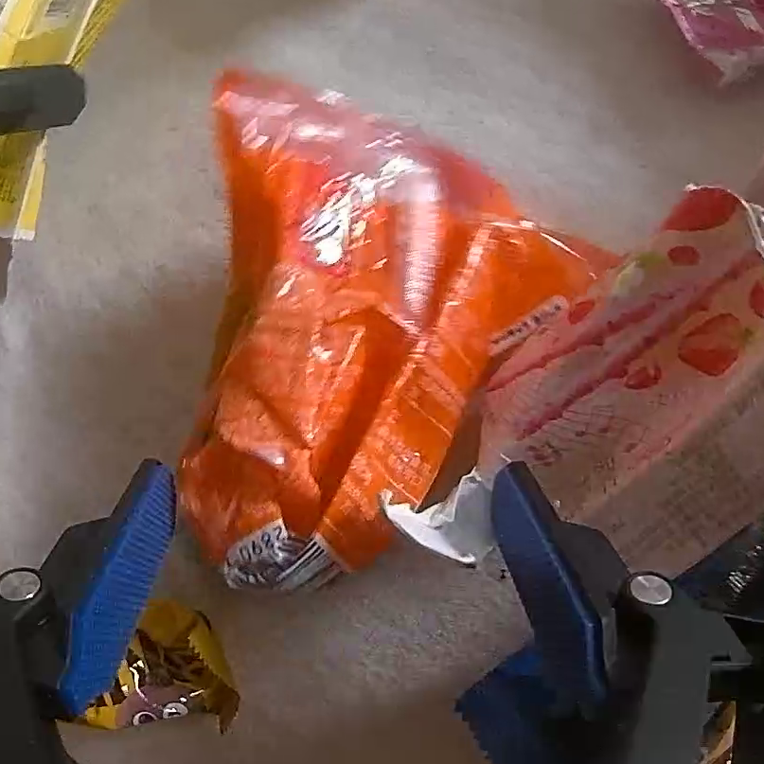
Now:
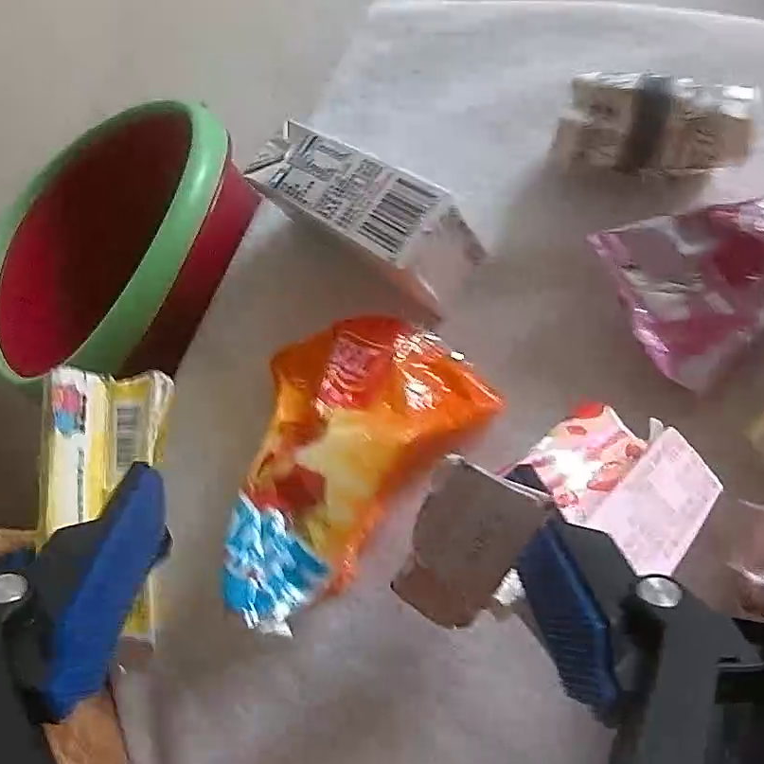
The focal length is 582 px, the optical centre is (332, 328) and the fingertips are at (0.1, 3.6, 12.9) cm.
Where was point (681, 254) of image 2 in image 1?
out of view
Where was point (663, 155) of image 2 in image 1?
out of view
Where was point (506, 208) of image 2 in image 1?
out of view
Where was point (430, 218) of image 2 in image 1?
out of view
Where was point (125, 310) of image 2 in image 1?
out of view
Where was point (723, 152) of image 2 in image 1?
out of view
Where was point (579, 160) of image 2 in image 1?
out of view
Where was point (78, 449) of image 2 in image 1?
out of view
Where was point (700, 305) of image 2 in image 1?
[729, 14]
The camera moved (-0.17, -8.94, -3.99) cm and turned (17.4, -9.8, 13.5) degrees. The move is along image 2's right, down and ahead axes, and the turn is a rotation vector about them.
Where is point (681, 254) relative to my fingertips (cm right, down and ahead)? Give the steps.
In image 1: out of view, so can't triangulate
Depth by eye: about 19.4 cm
Right of the camera: about 13.5 cm
Down from the camera: about -2.9 cm
Offset = (right, down, depth) - fingertips = (13.5, -2.9, 19.4) - (0.1, 3.6, 12.9) = (13.4, -6.5, 6.5) cm
Would closing now pinch that exact spot? no
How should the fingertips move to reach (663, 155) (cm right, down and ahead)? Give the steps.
In image 1: out of view, so can't triangulate
Depth by eye: about 20.2 cm
Right of the camera: about 13.5 cm
Down from the camera: about -7.0 cm
Offset = (right, down, depth) - fingertips = (13.5, -7.0, 20.2) - (0.1, 3.6, 12.9) = (13.4, -10.6, 7.3) cm
Would closing now pinch that exact spot? no
